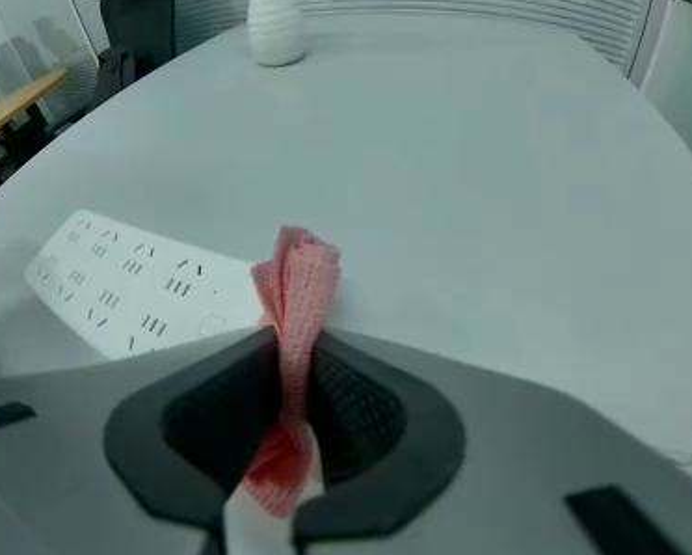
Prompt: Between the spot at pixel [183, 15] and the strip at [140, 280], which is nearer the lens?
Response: The strip at [140, 280].

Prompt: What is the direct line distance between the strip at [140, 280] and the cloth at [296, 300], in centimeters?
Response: Approx. 12.6 centimeters.

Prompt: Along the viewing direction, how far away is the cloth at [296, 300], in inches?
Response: Approx. 3.9 inches.

